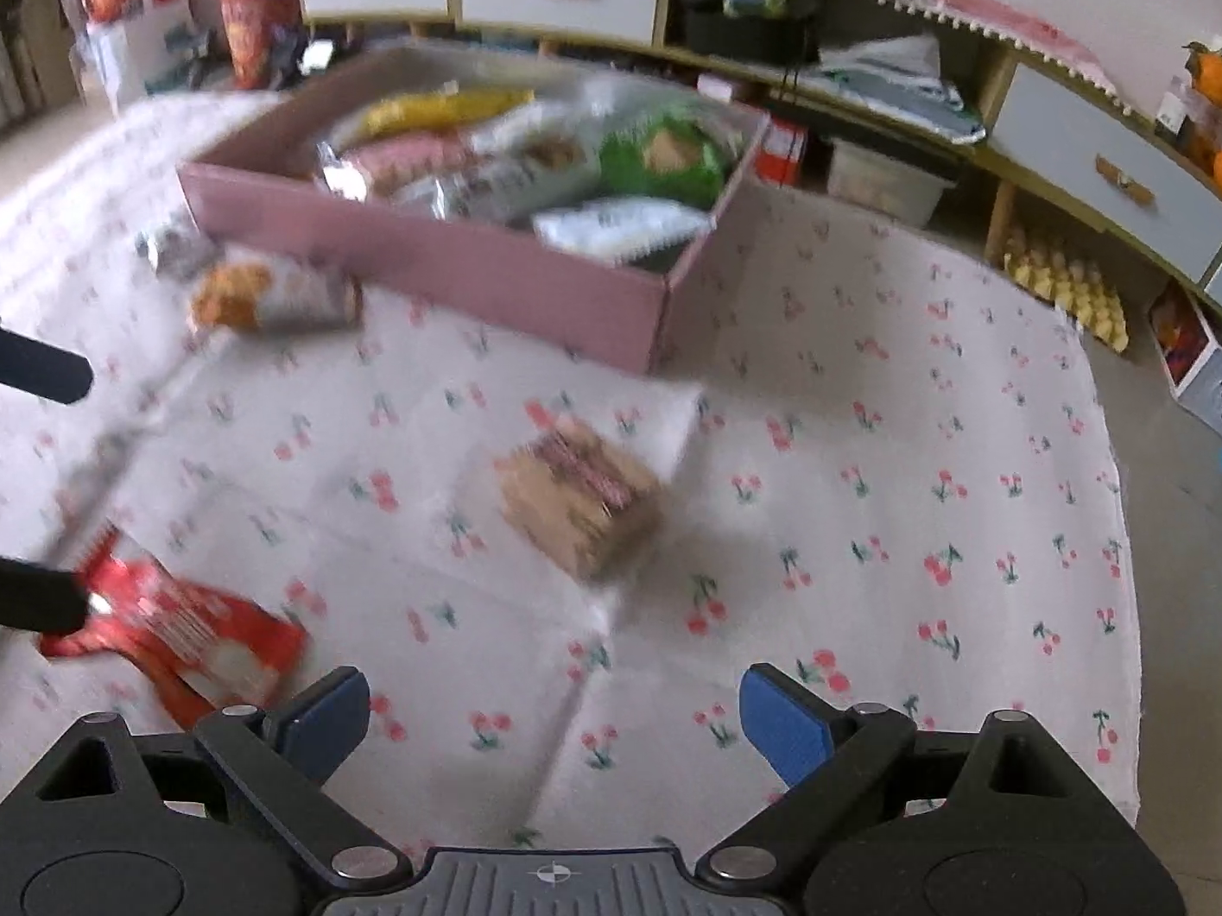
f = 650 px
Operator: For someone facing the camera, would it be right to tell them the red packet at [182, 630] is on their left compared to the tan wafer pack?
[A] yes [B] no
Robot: [B]
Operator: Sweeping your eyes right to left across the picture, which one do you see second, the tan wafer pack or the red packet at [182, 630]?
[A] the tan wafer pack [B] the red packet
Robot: [B]
